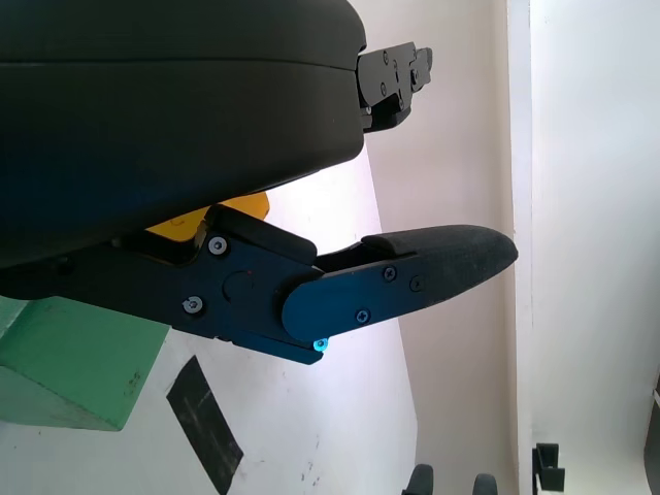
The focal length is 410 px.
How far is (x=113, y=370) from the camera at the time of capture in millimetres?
107

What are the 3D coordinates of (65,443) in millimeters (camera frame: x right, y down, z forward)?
(-98, 74, 148)

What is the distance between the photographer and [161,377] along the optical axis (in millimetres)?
197

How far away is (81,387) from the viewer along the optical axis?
9.8 centimetres

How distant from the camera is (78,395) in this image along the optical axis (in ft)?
0.32

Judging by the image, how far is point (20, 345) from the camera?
8.7cm

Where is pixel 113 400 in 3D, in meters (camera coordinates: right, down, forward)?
(-0.057, 0.041, 0.105)

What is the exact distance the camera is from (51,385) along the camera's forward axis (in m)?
0.09

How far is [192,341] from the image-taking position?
22.1 cm

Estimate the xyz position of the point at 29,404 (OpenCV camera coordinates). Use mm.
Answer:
(-77, 41, 102)

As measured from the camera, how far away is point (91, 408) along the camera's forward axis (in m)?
0.10

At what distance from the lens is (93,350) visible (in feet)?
0.34
